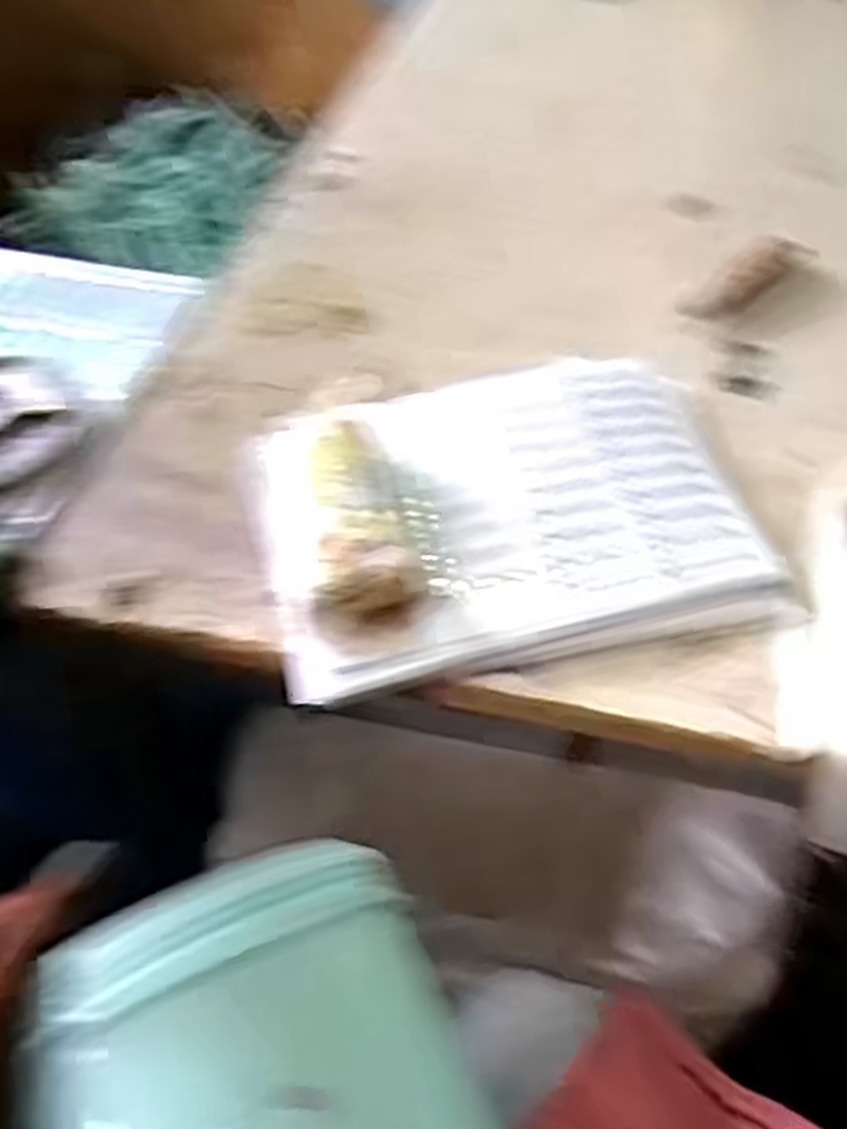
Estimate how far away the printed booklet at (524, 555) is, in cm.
54.8
